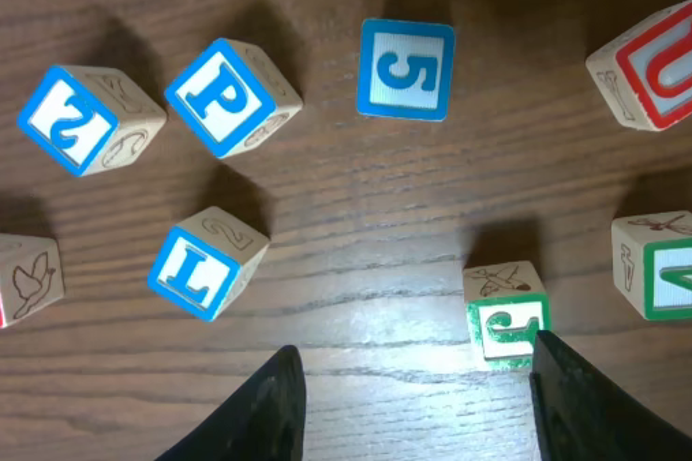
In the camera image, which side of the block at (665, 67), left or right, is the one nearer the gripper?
Left.
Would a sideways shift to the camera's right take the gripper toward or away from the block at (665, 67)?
Toward.
